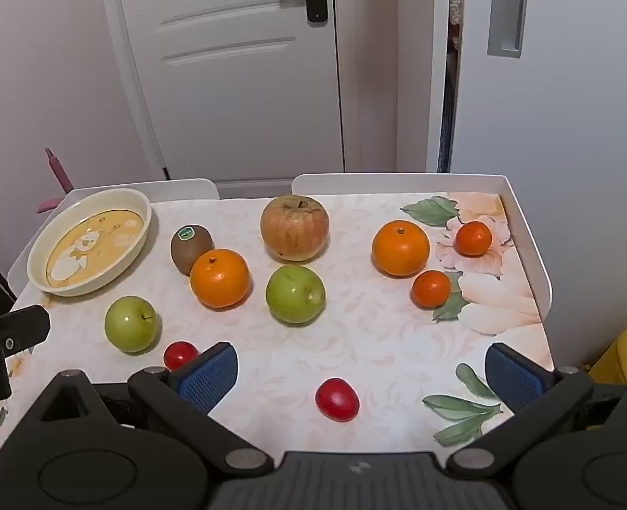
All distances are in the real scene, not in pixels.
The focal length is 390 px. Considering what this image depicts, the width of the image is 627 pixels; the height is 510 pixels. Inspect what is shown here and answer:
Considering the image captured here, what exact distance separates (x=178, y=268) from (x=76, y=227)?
236 millimetres

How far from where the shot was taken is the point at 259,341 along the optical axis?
352 millimetres

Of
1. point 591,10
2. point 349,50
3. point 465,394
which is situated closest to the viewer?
point 465,394

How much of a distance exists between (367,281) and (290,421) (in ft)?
0.535

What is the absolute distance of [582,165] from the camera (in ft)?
1.577

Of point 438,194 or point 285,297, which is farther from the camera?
point 438,194

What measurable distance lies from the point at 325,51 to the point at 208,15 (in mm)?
426

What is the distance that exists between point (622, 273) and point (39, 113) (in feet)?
5.125

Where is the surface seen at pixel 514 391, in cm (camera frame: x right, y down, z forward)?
(5.8, 4.1, 9.8)

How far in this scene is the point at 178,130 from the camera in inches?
55.91

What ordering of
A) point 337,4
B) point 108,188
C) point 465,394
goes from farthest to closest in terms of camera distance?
point 337,4 > point 108,188 > point 465,394

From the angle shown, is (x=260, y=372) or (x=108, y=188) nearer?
(x=260, y=372)

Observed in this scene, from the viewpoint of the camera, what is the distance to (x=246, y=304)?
388mm

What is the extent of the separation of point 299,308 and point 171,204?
0.965 feet

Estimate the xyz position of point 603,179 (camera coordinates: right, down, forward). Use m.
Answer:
(0.463, -0.125, 0.489)

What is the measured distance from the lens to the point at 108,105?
1.214 meters

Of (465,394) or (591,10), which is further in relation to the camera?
(591,10)

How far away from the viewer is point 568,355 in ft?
2.792

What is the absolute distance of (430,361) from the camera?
31.4 cm

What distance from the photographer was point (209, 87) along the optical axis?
1288 millimetres

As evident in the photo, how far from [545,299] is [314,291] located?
0.714 ft

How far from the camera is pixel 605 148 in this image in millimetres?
452

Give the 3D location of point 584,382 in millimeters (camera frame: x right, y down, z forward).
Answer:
(61, 30, 69)
